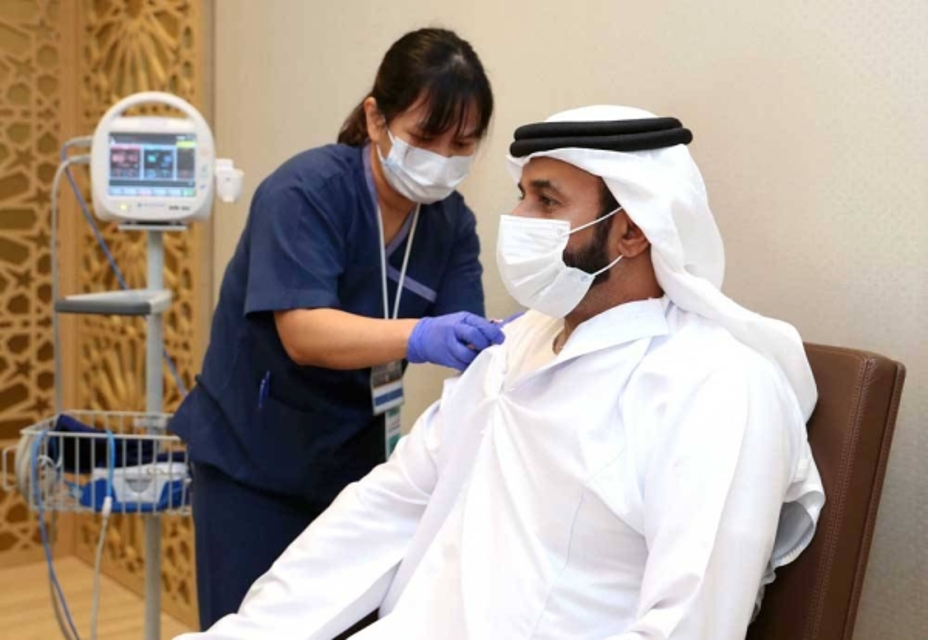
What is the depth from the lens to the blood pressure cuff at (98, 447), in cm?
225.6
